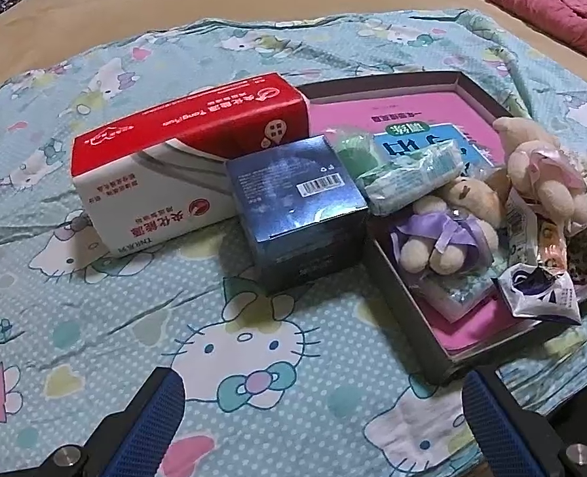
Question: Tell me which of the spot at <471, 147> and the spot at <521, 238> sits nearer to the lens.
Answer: The spot at <521, 238>

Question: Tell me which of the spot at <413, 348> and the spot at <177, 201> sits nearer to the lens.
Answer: The spot at <413, 348>

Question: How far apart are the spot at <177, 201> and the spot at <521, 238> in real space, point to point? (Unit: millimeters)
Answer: 245 millimeters

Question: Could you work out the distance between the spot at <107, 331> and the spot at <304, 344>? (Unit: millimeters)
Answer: 140 millimeters

